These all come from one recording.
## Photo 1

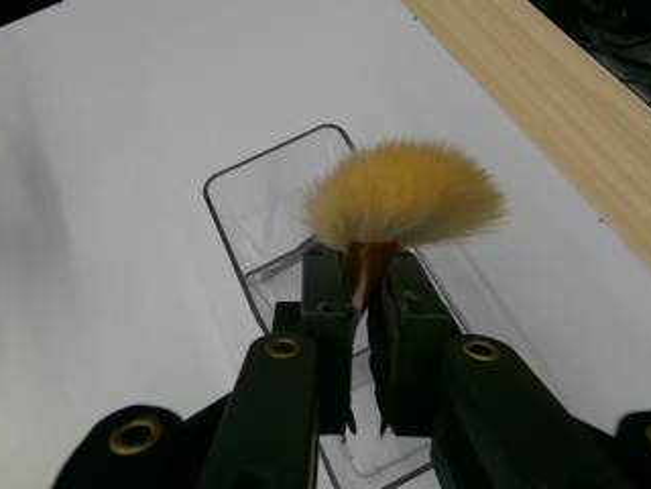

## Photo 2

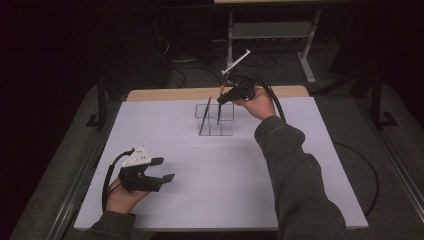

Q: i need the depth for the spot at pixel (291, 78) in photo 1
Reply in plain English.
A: The range from the camera to the spot at pixel (291, 78) in photo 1 is 329 millimetres.
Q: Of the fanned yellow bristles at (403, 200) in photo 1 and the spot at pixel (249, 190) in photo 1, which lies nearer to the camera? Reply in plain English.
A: In the comparison between the fanned yellow bristles at (403, 200) in photo 1 and the spot at pixel (249, 190) in photo 1, the closer to the camera is the fanned yellow bristles at (403, 200) in photo 1.
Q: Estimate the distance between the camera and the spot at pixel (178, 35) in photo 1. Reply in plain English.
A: As far as I can tell, the spot at pixel (178, 35) in photo 1 is 361 millimetres from the camera.
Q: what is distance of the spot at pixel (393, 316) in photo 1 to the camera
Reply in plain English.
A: The depth of the spot at pixel (393, 316) in photo 1 is 82 millimetres.
